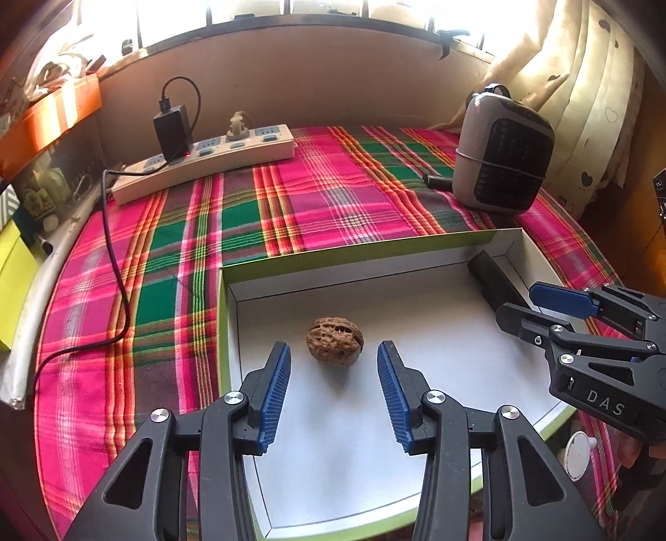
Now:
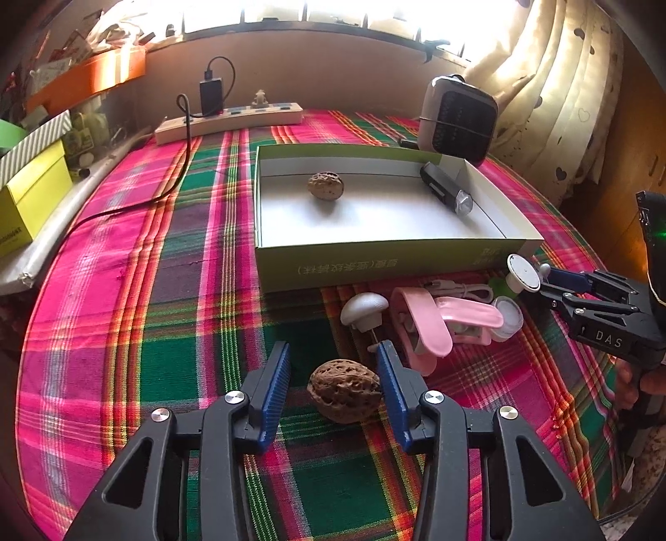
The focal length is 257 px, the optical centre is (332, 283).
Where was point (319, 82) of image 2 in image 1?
[314, 90]
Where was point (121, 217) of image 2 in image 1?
[80, 358]
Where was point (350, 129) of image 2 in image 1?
[360, 160]
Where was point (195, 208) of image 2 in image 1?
[156, 366]
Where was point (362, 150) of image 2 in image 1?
[386, 246]
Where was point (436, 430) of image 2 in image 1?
on the gripper
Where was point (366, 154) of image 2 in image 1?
[392, 250]
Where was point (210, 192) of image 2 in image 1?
[170, 330]
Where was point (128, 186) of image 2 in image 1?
[82, 293]
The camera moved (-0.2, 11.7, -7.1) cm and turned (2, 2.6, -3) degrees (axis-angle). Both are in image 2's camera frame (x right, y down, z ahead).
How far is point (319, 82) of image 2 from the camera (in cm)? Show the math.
In image 1: (314, 90)
Lens distortion: too large to triangulate
Estimated depth ~ 44.8 cm
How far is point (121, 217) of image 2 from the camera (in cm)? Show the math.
In image 1: (80, 358)
Lens distortion: too large to triangulate
Estimated depth ~ 18.0 cm
